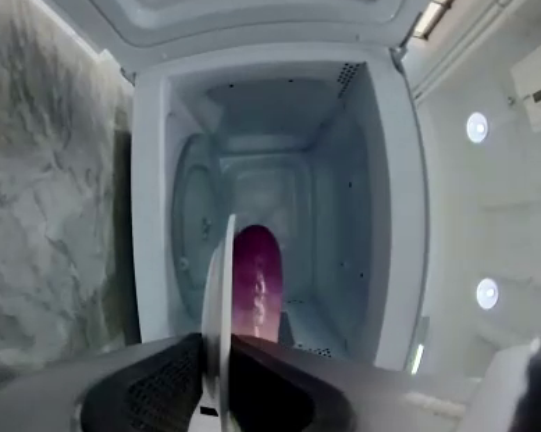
Quick one: how much further out is the spot at (177, 120) than the spot at (150, 67)? 0.034 meters
Of the spot at (168, 302) and the spot at (184, 122), which has the smaller depth? The spot at (168, 302)
how far is it the spot at (150, 67) to the spot at (405, 217) 0.236 meters
Which one is more distant from the lens: the spot at (160, 267) or the spot at (241, 192)? The spot at (241, 192)
Give me the range from the camera to the spot at (405, 217). 0.155 meters
Estimate how far the spot at (241, 192) lies from the spot at (168, 302) in the physical scene. 0.291 meters
